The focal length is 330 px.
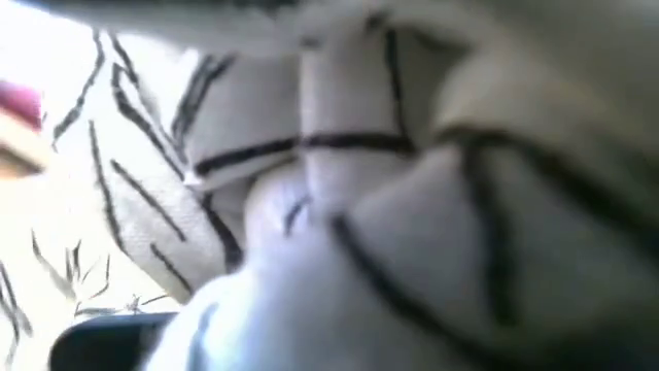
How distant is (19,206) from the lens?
33.8 centimetres

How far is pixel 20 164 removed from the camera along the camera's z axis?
1.159 ft

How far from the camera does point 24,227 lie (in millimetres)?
331
